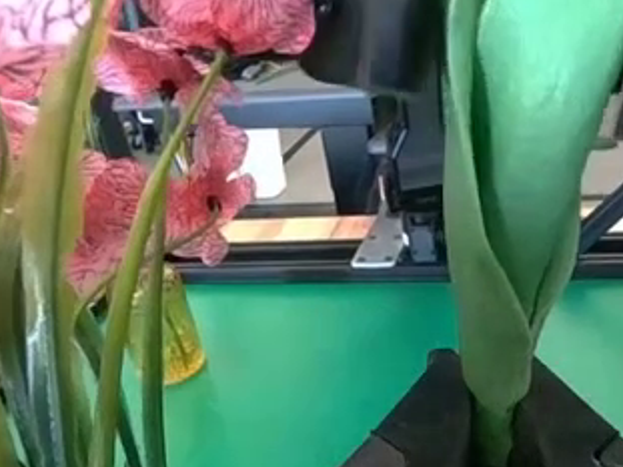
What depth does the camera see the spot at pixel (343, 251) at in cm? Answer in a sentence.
The camera is separated from the spot at pixel (343, 251) by 77.4 cm.
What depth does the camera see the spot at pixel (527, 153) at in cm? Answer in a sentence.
The camera is separated from the spot at pixel (527, 153) by 7.9 cm.
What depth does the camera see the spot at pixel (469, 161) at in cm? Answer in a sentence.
The camera is separated from the spot at pixel (469, 161) by 8.0 cm.
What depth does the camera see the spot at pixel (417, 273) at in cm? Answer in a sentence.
The camera is separated from the spot at pixel (417, 273) by 70.2 cm.
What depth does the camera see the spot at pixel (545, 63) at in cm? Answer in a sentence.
The camera is separated from the spot at pixel (545, 63) by 7.8 cm.
